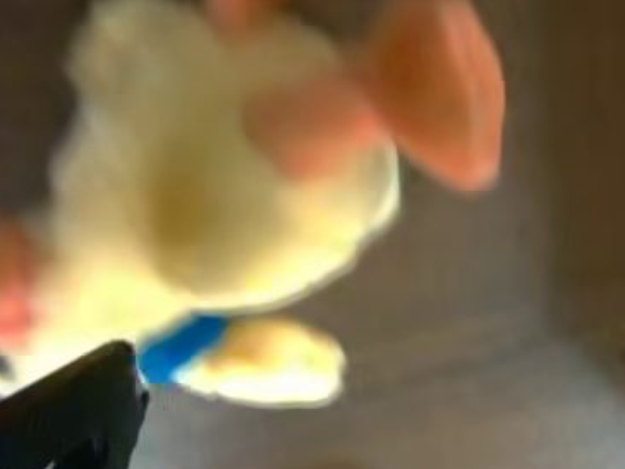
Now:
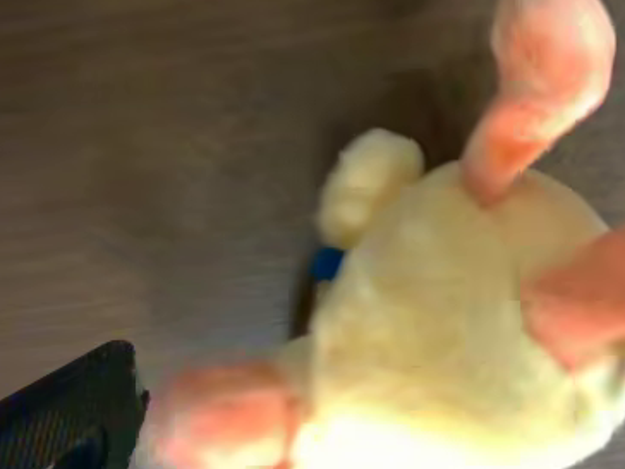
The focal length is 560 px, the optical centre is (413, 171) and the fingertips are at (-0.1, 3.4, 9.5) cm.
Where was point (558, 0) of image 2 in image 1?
out of view
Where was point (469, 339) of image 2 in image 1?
[186, 145]
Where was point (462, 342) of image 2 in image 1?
[180, 148]
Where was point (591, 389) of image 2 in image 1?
[324, 201]
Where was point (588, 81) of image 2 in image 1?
out of view
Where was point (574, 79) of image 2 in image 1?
out of view
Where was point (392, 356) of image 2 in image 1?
[119, 177]
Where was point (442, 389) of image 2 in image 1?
[164, 194]
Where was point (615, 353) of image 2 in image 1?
[352, 171]
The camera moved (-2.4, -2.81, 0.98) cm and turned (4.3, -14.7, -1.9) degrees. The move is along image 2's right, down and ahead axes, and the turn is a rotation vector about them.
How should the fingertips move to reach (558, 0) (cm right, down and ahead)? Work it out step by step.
In image 1: out of view, so can't triangulate
Estimated depth ≈ 9.5 cm
Right of the camera = (x - centre x) · depth / focal length = (558 - 413) · 9.5 / 560 = 2.5 cm
Down from the camera = (y - centre y) · depth / focal length = (0 - 171) · 9.5 / 560 = -2.9 cm
Offset = (right, down, depth) - fingertips = (2.5, -2.9, 9.5) - (-0.1, 3.4, 9.5) = (2.6, -6.3, 0.0) cm
Between the fingers? no
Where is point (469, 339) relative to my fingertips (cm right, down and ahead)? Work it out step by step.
In image 1: (186, 145)
Lens distortion: small
Without the rotation = (186, 145) rotated by (-4.3, 14.7, 1.9) degrees = (341, 183)
Disparity in y = 183 - 339 = -156 px
Pixels from centre = 183 - 171 = 12 px
Depth = (focal length · move down - pixels from centre · move ahead) / disparity = (560 · (-2.81) - 12 · 0.98) / (-156) = (-1573.6 - 11.76) / (-156) = -1585.36 / (-156) = 10.2 cm
Right of the camera = (x - centre x) · depth / focal length = (469 - 413) · 10.2 / 560 = 1.0 cm
Down from the camera = (y - centre y) · depth / focal length = (339 - 171) · 10.2 / 560 = 3.1 cm
Offset = (right, down, depth) - fingertips = (1.0, 3.1, 10.2) - (-0.1, 3.4, 9.5) = (1.1, -0.3, 0.7) cm
Between the fingers? maybe
